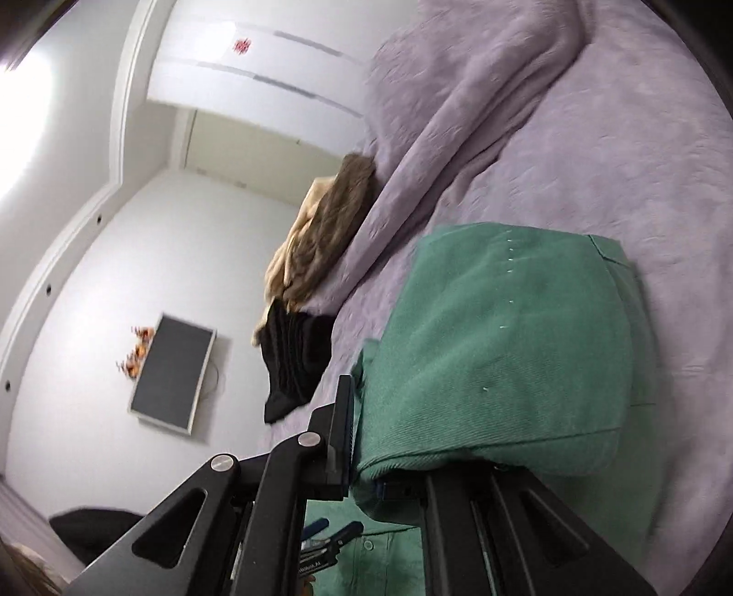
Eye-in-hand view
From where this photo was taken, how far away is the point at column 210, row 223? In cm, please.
about 209.2 centimeters

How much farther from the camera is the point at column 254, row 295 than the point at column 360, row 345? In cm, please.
about 145.7 centimeters

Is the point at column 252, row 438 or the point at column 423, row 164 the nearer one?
the point at column 423, row 164

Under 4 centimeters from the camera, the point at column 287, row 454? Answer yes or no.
no

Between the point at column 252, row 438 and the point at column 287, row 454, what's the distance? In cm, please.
about 164.9 centimeters

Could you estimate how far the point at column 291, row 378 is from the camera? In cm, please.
about 63.1 centimeters

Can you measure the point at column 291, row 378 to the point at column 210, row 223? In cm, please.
about 207.1 centimeters

